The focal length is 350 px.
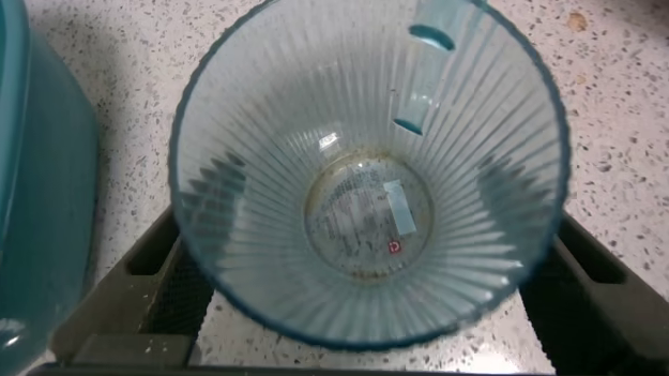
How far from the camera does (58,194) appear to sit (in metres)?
0.146

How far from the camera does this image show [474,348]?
155mm

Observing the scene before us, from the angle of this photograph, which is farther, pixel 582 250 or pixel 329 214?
pixel 329 214

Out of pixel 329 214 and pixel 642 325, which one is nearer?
pixel 642 325

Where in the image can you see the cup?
(368,121)

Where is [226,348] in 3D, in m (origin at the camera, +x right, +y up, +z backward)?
(-0.052, -0.078, -0.167)

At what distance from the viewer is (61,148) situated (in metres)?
0.148

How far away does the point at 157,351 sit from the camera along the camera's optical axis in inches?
2.39

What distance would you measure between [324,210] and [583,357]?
4.26 inches

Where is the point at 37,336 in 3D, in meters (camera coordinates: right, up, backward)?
(-0.125, -0.063, -0.143)

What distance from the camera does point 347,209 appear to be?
0.161 meters

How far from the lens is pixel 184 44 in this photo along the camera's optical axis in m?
0.210

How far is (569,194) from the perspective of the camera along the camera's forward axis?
16.4cm

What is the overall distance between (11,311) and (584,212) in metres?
0.238

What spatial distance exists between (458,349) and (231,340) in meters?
0.106

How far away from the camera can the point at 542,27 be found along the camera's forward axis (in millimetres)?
185

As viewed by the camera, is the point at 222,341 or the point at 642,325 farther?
the point at 222,341

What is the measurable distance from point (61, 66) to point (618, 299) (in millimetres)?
221
